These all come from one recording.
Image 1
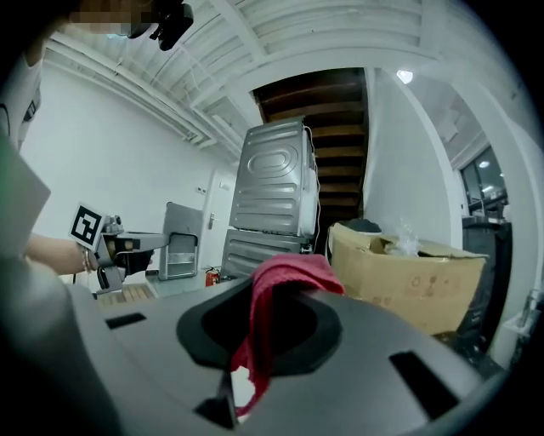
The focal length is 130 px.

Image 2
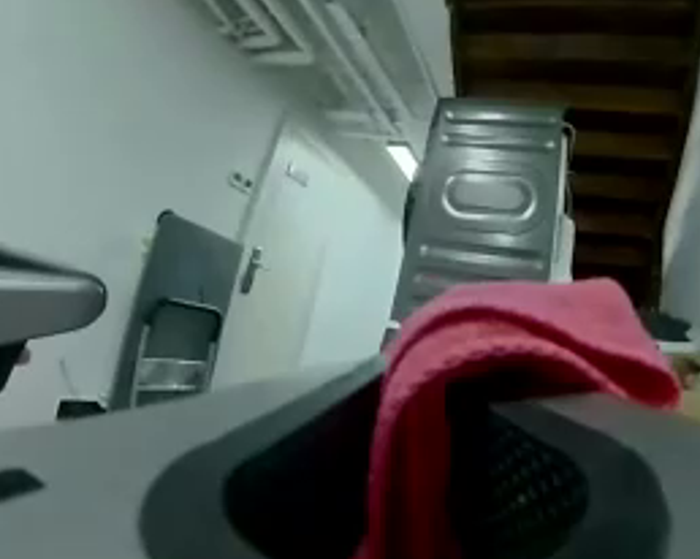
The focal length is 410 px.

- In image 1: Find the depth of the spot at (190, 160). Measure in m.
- about 1.95 metres
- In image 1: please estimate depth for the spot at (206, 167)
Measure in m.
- about 2.25 metres
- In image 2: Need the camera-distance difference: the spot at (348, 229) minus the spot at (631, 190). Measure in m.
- about 1.89 metres
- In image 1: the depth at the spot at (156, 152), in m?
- about 1.43 metres
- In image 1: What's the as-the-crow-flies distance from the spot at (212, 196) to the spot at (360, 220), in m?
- about 2.42 metres
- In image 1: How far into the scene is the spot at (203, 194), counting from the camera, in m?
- about 2.25 metres
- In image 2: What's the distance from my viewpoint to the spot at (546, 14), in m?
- about 1.51 metres
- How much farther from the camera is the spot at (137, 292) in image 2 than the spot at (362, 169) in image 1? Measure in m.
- 0.49 metres
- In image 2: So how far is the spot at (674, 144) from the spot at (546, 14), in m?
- about 0.99 metres
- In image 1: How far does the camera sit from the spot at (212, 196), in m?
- about 2.42 metres
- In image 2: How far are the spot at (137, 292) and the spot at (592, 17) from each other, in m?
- about 2.52 metres
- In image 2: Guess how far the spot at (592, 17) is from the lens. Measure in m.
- about 1.42 metres
